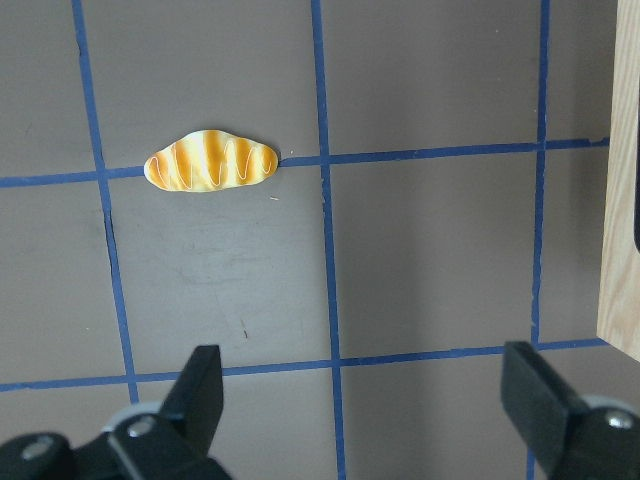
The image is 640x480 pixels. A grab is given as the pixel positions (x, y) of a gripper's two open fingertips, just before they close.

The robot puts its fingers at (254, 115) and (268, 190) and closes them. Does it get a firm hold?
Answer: No

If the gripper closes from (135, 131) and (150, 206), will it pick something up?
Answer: No

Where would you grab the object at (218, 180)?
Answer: [[210, 120], [215, 199]]

